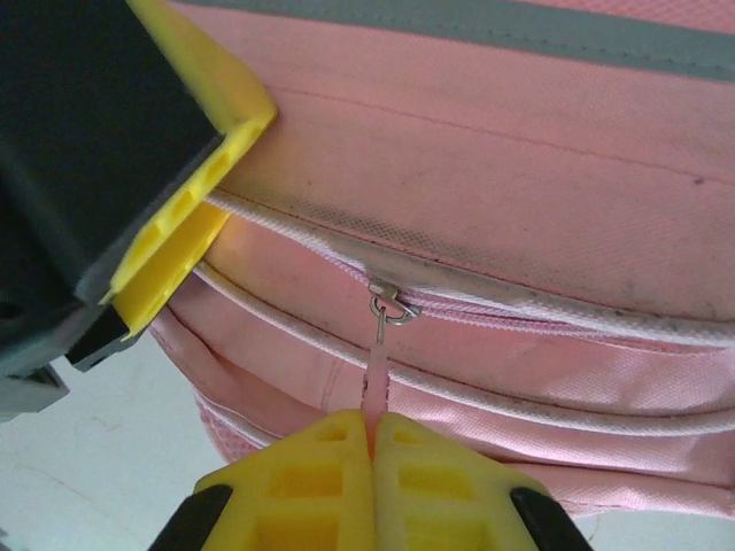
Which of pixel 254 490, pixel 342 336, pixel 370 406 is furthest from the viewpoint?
pixel 342 336

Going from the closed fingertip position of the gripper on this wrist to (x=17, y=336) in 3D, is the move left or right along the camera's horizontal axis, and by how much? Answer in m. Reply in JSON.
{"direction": "left", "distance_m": 0.053}

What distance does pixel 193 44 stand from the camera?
8.6cm

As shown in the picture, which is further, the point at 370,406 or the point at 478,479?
the point at 370,406

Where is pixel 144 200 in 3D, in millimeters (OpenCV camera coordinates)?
(-37, -12, 74)

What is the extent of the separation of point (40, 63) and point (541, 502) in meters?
0.101

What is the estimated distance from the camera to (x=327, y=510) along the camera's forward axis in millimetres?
59

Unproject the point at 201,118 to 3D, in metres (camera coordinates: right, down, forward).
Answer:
(-0.030, -0.029, 0.082)

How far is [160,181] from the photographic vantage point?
3.01 inches

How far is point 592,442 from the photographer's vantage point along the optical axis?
15.2 centimetres

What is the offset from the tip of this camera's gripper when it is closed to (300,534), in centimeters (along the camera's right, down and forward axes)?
(-1.0, 0.1, -3.4)

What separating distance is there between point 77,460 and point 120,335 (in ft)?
0.700

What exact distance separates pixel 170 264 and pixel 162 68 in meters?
0.066

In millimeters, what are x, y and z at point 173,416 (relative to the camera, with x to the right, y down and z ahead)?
(-110, 81, 258)

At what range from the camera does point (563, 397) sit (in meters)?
0.142

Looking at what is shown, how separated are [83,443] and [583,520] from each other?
283 mm

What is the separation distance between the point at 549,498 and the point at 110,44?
0.101 meters

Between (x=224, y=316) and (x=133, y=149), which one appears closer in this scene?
(x=133, y=149)

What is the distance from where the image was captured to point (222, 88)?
0.284ft

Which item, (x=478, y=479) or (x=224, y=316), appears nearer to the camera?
(x=478, y=479)

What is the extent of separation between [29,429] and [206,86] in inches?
12.05

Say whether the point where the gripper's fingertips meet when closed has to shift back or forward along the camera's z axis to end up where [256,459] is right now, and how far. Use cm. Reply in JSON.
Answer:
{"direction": "back", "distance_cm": 2.2}

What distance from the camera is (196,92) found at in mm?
83

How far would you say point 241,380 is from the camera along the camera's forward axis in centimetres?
17.7

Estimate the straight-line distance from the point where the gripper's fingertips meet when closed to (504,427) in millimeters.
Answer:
78

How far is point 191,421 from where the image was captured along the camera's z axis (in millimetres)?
256

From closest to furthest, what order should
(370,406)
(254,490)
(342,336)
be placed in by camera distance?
(254,490), (370,406), (342,336)
